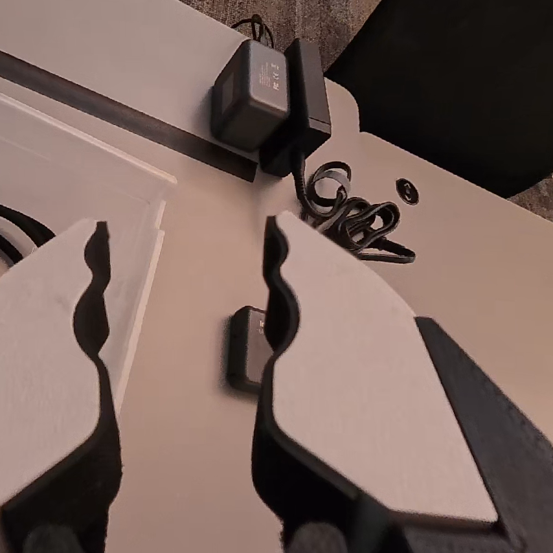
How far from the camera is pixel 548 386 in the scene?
63.0 cm

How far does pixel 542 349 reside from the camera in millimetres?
650

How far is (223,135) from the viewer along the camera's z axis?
445mm

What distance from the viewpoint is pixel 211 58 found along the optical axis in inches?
19.16

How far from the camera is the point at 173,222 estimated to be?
15.59 inches

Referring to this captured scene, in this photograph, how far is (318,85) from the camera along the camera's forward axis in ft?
1.459
